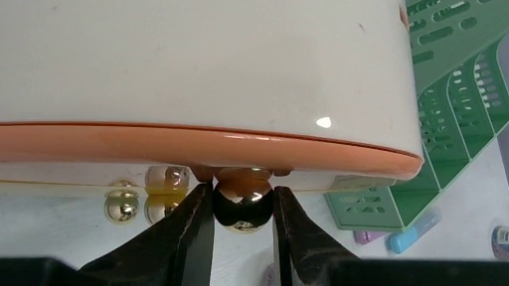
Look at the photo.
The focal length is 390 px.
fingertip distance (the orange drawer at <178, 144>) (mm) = 60
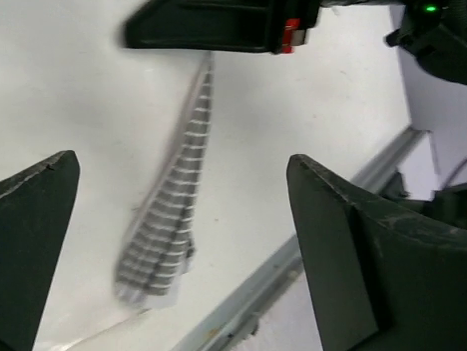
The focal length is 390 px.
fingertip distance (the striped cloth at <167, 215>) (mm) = 130
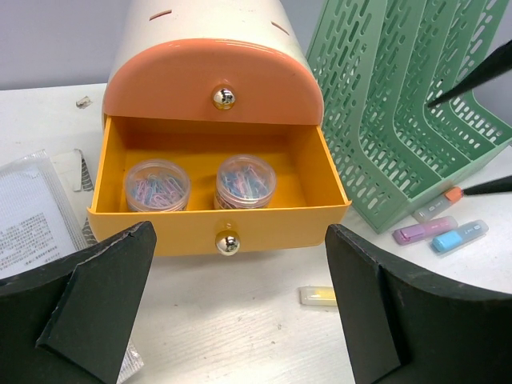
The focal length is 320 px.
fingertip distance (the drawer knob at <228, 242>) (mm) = 131
